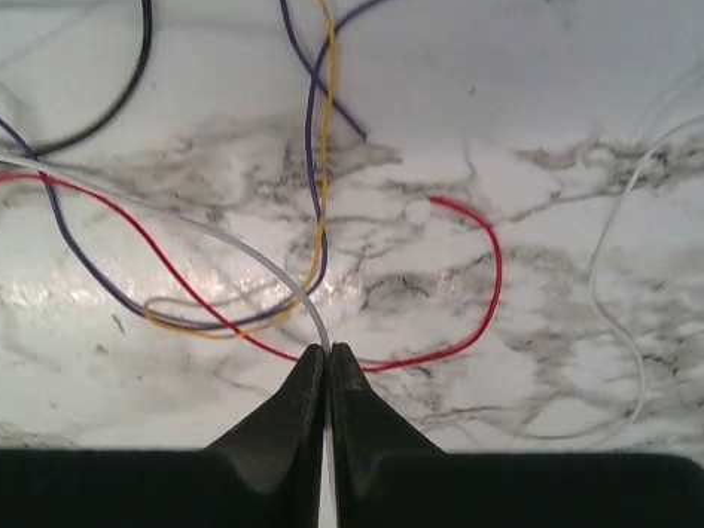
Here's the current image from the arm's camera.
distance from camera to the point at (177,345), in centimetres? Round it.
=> Approximately 23cm.
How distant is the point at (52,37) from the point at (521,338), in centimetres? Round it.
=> 20cm or so.
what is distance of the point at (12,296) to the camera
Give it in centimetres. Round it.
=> Depth: 21cm.
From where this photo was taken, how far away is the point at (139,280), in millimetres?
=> 212mm.
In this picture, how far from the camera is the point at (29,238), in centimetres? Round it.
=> Depth: 20cm.
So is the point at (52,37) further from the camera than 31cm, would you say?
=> No
